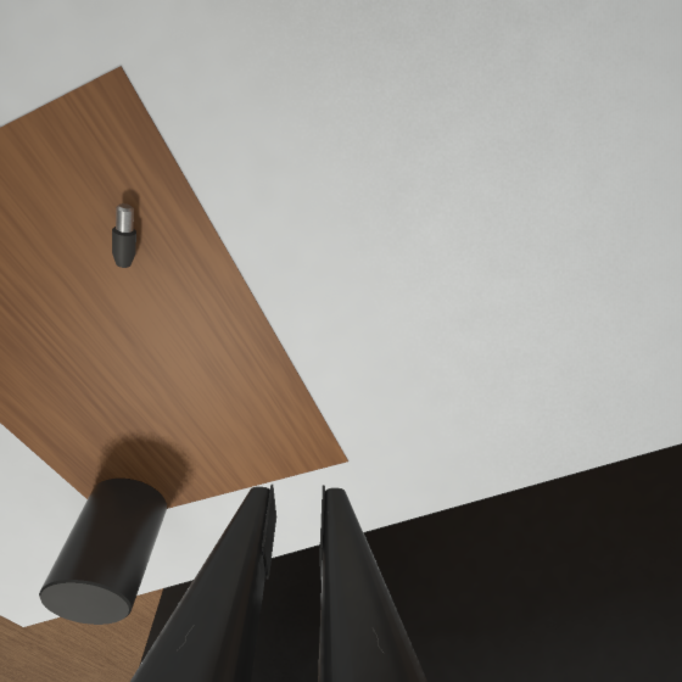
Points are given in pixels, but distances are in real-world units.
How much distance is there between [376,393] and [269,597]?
465 millimetres

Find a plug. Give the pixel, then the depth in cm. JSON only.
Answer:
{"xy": [124, 236], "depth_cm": 24.6}

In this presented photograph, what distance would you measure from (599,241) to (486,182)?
76mm

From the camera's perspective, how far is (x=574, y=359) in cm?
30.8

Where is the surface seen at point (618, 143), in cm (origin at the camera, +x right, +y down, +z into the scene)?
(13.6, -9.7, 23.0)

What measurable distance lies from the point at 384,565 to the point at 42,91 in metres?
0.591

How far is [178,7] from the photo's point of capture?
19.9 cm

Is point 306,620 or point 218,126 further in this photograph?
point 306,620

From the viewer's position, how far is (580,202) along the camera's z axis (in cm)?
24.7

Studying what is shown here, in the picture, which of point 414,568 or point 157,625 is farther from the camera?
point 157,625

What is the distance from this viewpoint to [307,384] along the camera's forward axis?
320mm

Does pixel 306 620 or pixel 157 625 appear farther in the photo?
pixel 157 625

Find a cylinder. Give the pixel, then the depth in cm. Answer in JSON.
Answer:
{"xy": [105, 553], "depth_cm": 32.7}

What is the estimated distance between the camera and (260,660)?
22.95 inches

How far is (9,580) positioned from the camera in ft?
1.543

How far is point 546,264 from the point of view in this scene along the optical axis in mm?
268

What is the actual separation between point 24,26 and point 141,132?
59mm

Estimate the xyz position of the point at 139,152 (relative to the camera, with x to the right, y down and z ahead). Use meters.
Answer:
(-0.100, -0.093, 0.233)

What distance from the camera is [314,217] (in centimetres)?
25.2
